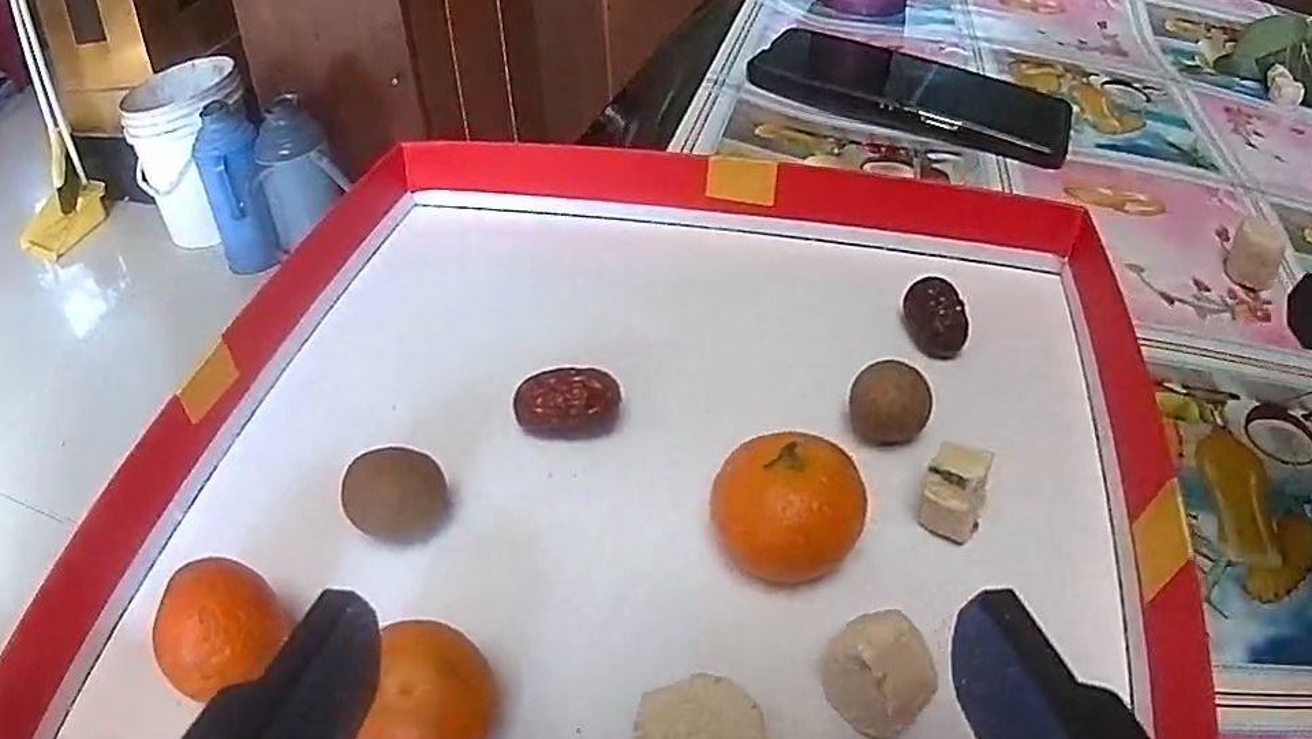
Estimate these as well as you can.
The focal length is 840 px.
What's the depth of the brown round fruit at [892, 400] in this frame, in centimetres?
Estimated at 21.2 cm.
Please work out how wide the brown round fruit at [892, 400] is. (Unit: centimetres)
I'd put it at 2.3 cm.
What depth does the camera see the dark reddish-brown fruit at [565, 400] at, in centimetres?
The depth is 21.9 cm.
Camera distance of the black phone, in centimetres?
It's 40.7 cm away.
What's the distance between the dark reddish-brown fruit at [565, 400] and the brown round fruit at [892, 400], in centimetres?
My estimate is 8.5 cm.
